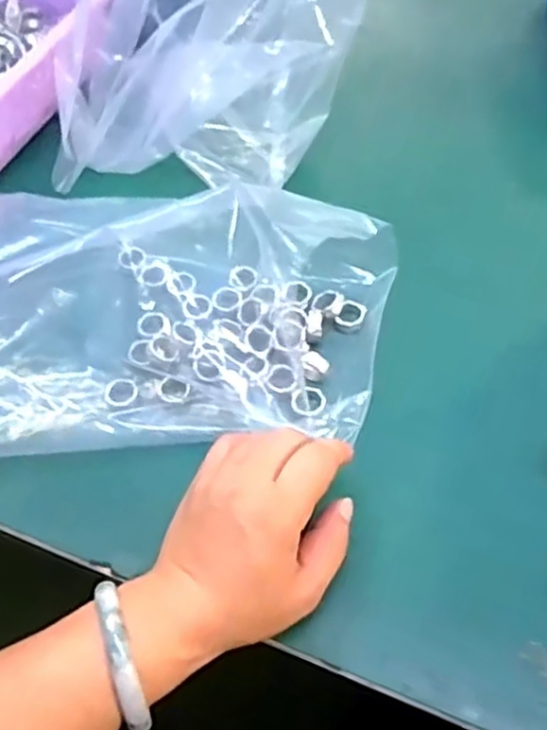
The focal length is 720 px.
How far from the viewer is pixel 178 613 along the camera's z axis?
0.33 meters

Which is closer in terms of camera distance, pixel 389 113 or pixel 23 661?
pixel 23 661

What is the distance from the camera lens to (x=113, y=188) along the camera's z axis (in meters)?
0.55

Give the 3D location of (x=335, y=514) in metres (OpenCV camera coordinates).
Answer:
(0.031, 0.076, 0.367)

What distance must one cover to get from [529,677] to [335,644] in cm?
9.3

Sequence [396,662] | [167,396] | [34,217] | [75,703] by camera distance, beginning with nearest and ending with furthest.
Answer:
[75,703]
[396,662]
[167,396]
[34,217]

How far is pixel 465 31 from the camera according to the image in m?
0.64

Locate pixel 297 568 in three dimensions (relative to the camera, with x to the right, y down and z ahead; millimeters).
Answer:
(11, 97, 344)

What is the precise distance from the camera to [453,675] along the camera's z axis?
13.81 inches

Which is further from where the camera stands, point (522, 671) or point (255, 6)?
point (255, 6)

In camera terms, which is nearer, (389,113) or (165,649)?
(165,649)

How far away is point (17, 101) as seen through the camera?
524 mm

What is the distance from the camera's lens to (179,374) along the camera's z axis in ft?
1.44

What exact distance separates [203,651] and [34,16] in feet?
1.81

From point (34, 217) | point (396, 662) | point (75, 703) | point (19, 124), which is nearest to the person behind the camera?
point (75, 703)

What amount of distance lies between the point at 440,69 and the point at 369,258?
0.23m

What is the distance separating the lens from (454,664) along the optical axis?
35.4 centimetres

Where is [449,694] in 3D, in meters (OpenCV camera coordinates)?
(0.083, 0.156, 0.345)

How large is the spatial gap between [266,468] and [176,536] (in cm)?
5.8

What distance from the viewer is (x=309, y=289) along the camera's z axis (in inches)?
18.53

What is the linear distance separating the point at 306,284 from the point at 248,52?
0.16 meters

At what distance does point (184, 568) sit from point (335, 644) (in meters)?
0.09

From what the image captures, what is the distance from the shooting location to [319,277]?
0.48m
